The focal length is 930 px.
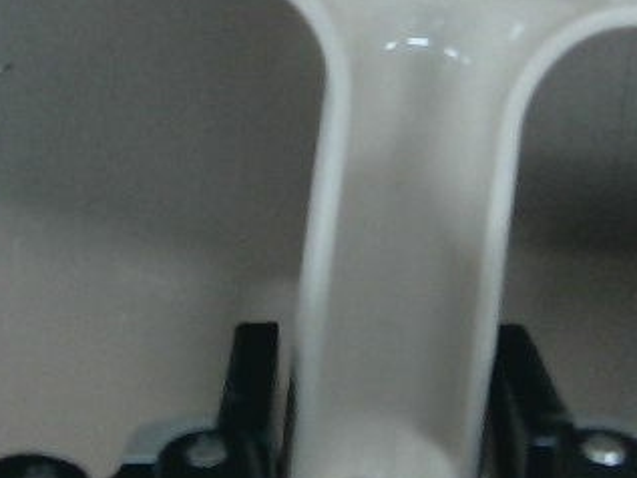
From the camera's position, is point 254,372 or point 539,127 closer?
point 254,372

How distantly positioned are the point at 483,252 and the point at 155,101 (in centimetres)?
9.0

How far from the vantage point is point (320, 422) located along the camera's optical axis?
0.153 meters

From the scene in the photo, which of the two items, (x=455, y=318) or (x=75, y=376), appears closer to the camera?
(x=455, y=318)

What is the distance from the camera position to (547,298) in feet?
0.697

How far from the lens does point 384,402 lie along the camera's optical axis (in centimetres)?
15.4

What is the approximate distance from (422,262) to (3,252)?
0.108 m

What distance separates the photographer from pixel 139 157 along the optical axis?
0.208 metres

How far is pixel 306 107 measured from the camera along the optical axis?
0.205 m

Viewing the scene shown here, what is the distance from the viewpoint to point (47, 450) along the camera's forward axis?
22.2cm

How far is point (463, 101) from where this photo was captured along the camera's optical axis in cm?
15.3

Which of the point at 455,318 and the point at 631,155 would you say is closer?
the point at 455,318

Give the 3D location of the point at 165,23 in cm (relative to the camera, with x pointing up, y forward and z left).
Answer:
(4.8, 20.3, 3.4)

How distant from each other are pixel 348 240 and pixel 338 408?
28 mm

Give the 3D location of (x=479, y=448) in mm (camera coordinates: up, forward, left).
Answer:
(-33, 147, -25)

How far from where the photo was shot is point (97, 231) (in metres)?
0.212

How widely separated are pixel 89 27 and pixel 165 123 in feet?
0.089

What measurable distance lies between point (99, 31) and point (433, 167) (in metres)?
0.091

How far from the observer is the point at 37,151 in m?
0.209

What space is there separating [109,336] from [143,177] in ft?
0.125

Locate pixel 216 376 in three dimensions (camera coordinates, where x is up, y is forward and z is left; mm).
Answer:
(-32, 218, 24)
